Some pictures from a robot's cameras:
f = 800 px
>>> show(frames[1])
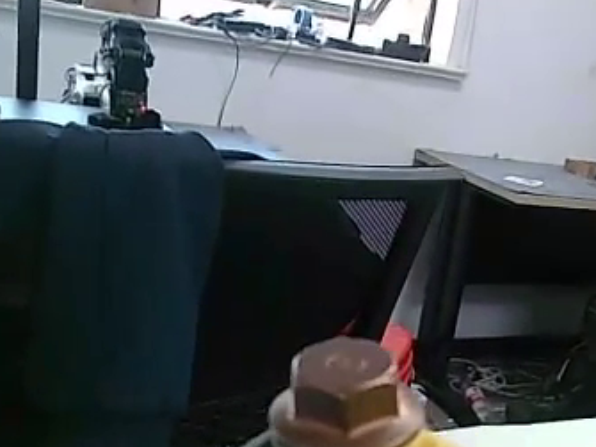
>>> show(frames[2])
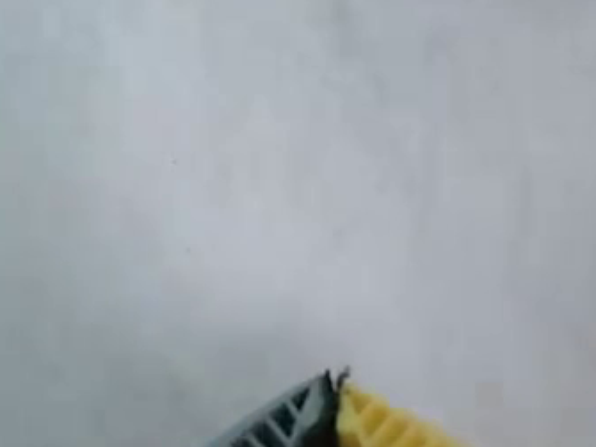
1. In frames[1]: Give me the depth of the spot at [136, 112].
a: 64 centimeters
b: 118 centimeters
b
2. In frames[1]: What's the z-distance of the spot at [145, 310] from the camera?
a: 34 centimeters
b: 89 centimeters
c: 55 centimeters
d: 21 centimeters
c
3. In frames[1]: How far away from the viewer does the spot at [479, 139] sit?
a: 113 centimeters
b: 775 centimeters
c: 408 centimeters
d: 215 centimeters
d
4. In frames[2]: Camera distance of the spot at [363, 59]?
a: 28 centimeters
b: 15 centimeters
b
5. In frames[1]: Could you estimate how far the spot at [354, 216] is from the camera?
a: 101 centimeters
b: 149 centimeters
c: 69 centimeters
c
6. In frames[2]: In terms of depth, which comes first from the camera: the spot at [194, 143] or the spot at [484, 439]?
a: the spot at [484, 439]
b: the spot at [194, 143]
a
